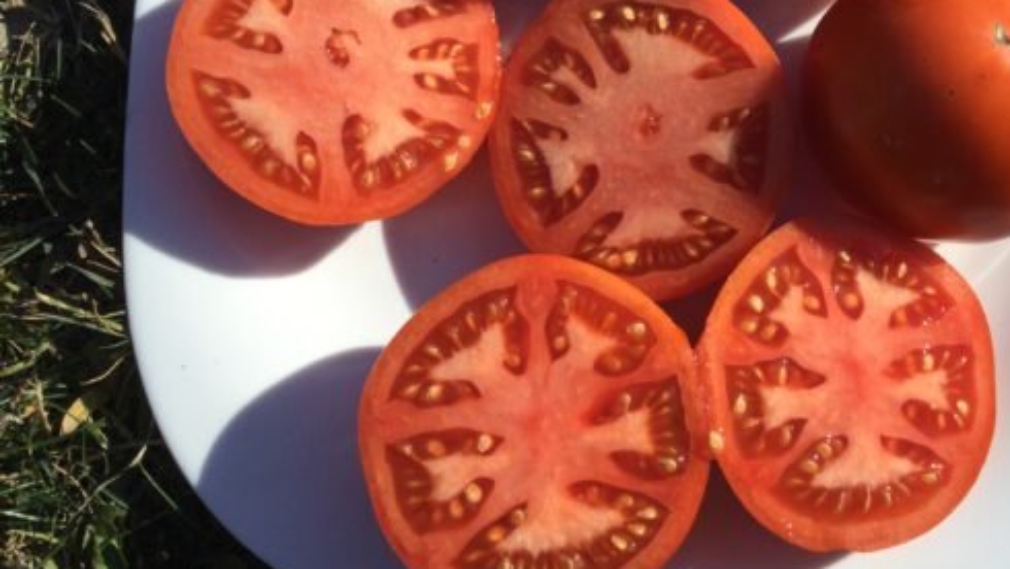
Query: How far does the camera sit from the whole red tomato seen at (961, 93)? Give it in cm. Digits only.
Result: 39.1
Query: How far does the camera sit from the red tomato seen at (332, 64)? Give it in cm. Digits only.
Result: 42.3
